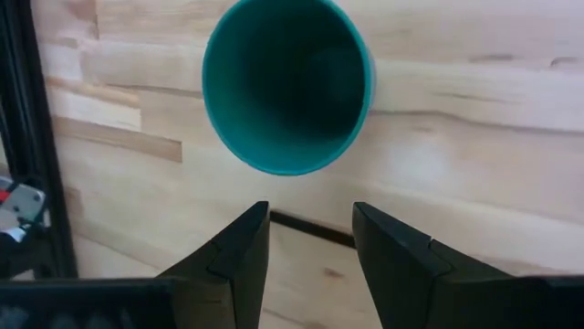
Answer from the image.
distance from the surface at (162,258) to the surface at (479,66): 356 millimeters
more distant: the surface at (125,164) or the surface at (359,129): The surface at (125,164)
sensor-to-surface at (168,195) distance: 316 millimeters
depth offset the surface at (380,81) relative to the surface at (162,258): -143 millimeters
